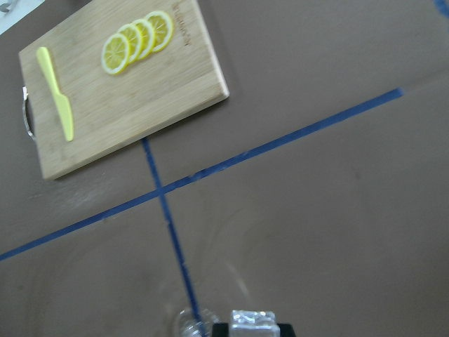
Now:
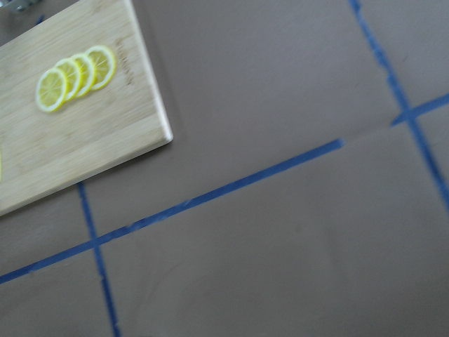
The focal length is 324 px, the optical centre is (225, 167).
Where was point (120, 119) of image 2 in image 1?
[180, 77]
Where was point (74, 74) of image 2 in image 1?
[135, 38]
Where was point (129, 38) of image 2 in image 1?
[185, 2]
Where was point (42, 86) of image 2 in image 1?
[107, 51]
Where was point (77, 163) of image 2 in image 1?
[142, 120]
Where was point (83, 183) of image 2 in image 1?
[147, 139]
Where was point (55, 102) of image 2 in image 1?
[119, 65]
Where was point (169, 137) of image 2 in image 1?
[226, 93]
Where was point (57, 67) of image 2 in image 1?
[119, 32]
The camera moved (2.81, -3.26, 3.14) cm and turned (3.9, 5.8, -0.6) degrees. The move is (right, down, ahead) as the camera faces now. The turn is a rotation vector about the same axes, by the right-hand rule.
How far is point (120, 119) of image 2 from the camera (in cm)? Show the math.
In image 1: (180, 77)
Lens distortion: small
With the camera's turn undone = (180, 77) rotated by (-3.9, -5.8, 0.6) degrees = (148, 98)
Parallax in x = 148 - 120 = 28 px
Pixels from centre = 148 - 225 = -77 px
Depth = (focal length · move right - pixels from centre · move ahead) / parallax = (324 · 2.81 - (-77) · 3.14) / 28 = (910.44 - (-241.78)) / 28 = 1152.22 / 28 = 41.2 cm
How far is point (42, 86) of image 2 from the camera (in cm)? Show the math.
In image 1: (107, 51)
Lens distortion: small
With the camera's turn undone = (107, 51) rotated by (-3.9, -5.8, 0.6) degrees = (73, 70)
Parallax in x = 73 - 42 = 31 px
Pixels from centre = 73 - 225 = -152 px
Depth = (focal length · move right - pixels from centre · move ahead) / parallax = (324 · 2.81 - (-152) · 3.14) / 31 = (910.44 - (-477.28)) / 31 = 1387.72 / 31 = 44.8 cm
